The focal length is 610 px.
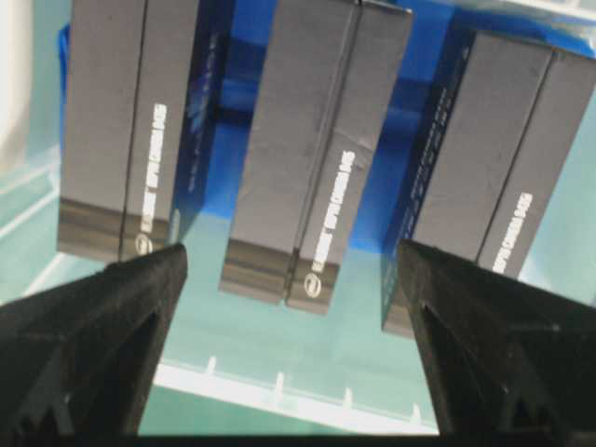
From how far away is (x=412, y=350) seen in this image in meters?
0.30

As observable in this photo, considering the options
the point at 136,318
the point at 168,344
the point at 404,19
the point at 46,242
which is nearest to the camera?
the point at 136,318

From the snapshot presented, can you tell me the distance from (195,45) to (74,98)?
5.7 centimetres

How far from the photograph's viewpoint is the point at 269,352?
27.8cm

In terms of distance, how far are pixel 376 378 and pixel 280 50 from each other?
5.88 inches

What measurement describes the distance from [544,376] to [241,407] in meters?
0.41

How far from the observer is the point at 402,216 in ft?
1.03

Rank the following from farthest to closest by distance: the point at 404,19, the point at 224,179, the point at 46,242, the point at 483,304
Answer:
the point at 224,179, the point at 46,242, the point at 404,19, the point at 483,304

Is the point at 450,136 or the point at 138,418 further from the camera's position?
the point at 450,136

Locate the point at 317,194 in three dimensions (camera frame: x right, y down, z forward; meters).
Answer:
(0.010, -0.017, 0.266)

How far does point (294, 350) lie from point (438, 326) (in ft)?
0.52

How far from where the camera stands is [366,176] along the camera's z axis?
0.858ft

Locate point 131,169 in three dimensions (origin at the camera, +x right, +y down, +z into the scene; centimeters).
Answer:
(-7.3, -2.8, 27.1)

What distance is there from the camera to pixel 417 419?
0.26 m

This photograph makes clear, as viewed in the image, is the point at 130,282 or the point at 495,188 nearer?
the point at 130,282

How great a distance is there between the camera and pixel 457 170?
0.843 feet

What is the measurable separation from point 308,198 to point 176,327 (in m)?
0.09

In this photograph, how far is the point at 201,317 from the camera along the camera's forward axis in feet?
0.97

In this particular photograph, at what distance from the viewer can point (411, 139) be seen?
1.133ft

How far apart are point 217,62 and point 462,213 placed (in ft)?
0.48

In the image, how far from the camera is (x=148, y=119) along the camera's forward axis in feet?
0.86

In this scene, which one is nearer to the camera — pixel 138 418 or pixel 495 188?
pixel 138 418

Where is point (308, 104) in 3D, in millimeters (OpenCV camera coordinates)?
(6, -53, 251)
